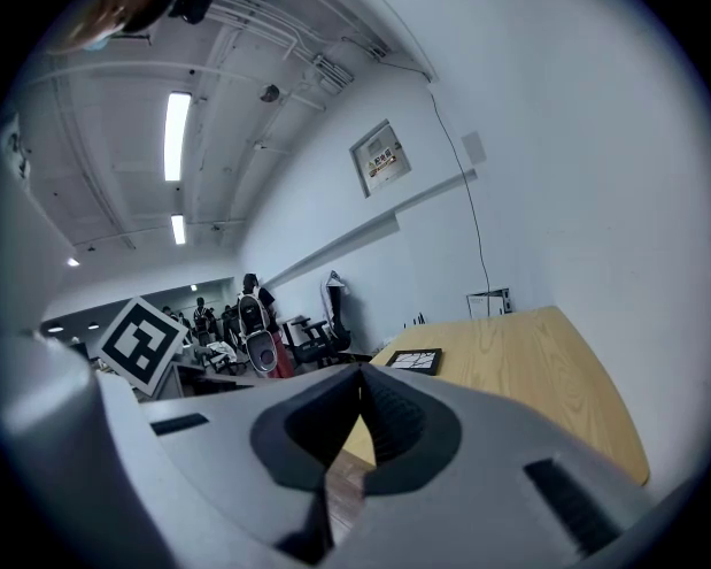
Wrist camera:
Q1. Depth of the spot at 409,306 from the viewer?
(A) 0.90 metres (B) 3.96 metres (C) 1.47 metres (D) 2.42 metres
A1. C

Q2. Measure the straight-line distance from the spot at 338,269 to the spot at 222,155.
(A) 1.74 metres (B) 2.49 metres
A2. B

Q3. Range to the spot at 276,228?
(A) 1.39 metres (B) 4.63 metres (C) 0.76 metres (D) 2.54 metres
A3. D

